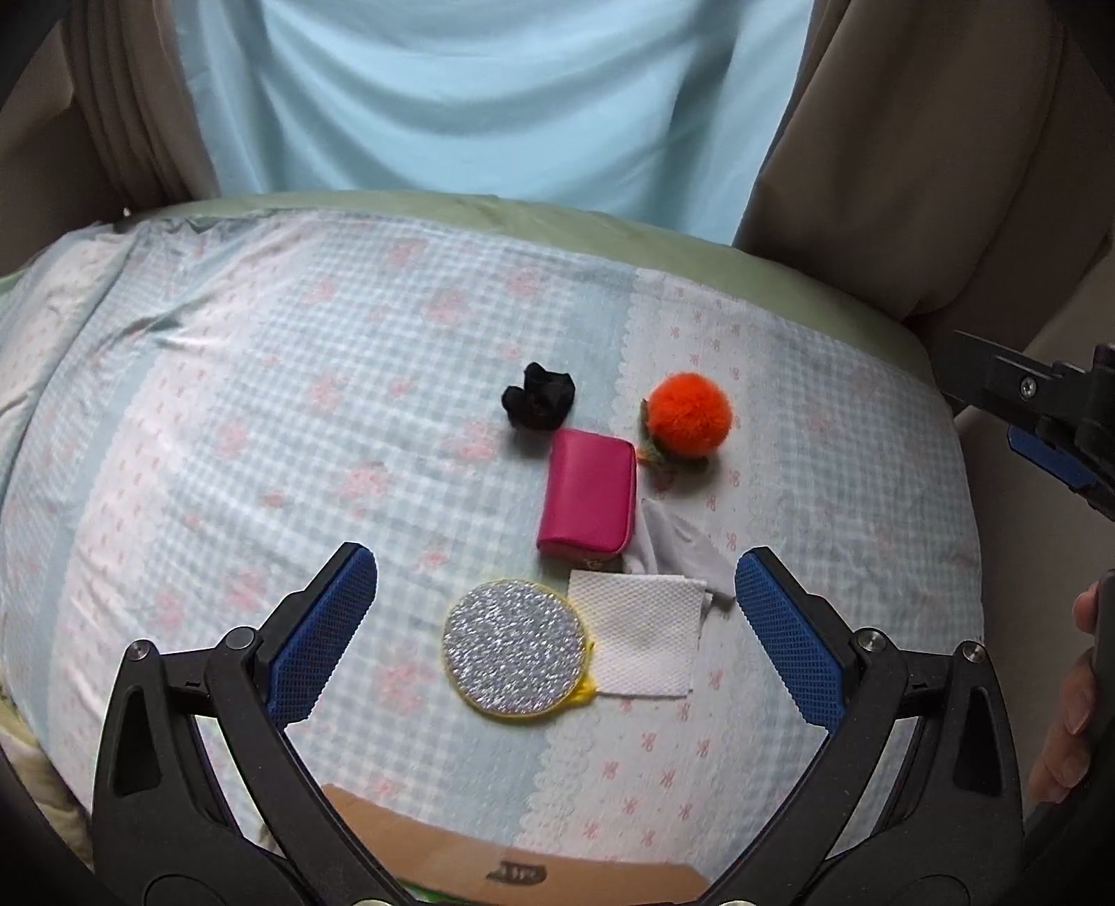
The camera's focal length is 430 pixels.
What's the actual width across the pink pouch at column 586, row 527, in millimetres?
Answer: 69 mm
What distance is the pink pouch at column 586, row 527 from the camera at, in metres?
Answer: 0.311 m
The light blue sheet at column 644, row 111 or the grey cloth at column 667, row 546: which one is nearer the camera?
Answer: The grey cloth
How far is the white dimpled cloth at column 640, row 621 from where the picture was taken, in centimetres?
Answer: 30.7 cm
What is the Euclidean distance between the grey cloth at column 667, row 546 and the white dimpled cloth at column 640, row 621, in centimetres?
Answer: 6.7 cm
